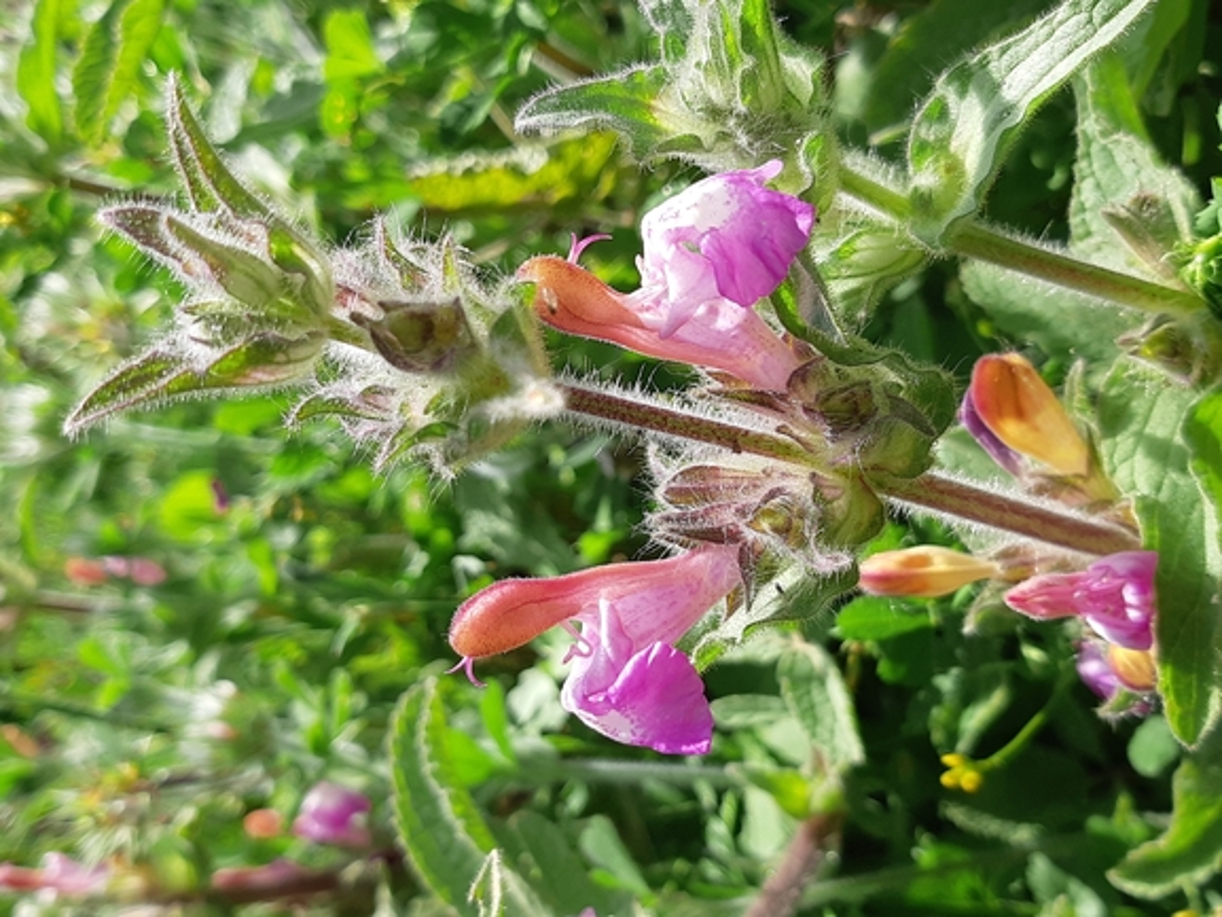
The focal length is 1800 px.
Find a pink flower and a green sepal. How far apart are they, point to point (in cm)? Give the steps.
Pink flower: at (693, 280), depth ~ 15.3 cm
Green sepal: at (195, 373), depth ~ 15.0 cm
Gap in the image plane ~ 4.3 cm
Depth gap = 15.3 - 15.0 = 0.3 cm
Straight-line distance = sqrt(gap in the image plane**2 + depth gap**2) = sqrt(4.3**2 + 0.3**2) = 4.3 cm
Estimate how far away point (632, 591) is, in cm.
16.9
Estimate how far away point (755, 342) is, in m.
0.166
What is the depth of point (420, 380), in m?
0.151
